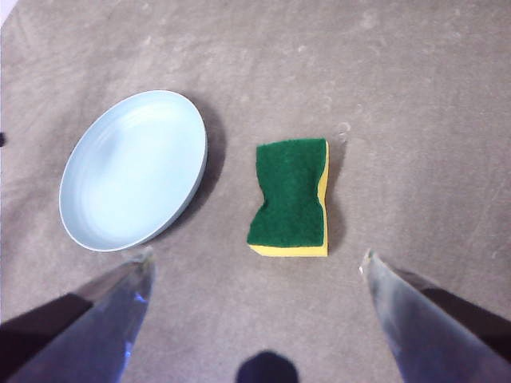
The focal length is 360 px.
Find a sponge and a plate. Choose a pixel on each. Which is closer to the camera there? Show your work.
Sponge: pixel (288, 227), depth ≈ 29.4 cm
Plate: pixel (133, 171), depth ≈ 43.2 cm
Compare the depths: 29.4 < 43.2
Closer to the camera: sponge
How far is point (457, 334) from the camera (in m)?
0.067
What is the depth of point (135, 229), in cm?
39.5
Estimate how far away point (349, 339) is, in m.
0.057
